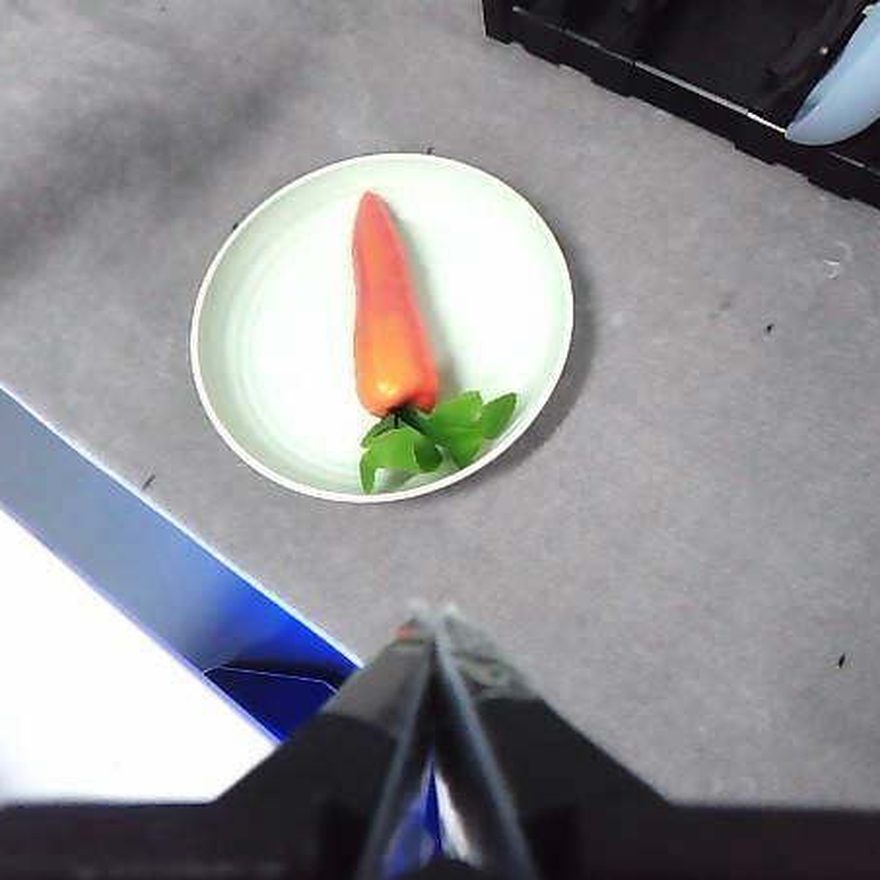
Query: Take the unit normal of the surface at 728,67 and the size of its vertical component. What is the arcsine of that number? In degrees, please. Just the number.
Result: 87
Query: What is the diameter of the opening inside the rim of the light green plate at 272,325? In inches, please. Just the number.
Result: 7.3
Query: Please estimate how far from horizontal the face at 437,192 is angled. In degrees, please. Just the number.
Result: 45
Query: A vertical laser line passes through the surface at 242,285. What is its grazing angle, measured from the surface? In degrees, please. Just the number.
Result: 53
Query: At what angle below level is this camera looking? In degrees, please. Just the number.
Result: 67
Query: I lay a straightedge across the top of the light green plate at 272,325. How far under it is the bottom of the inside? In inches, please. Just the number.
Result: 0.9
